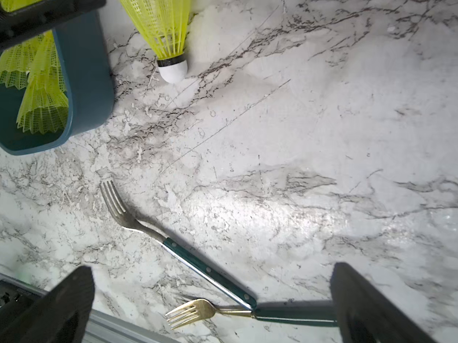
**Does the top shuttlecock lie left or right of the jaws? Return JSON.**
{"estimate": "left"}

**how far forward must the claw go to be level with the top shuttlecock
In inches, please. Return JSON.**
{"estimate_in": 5.8}

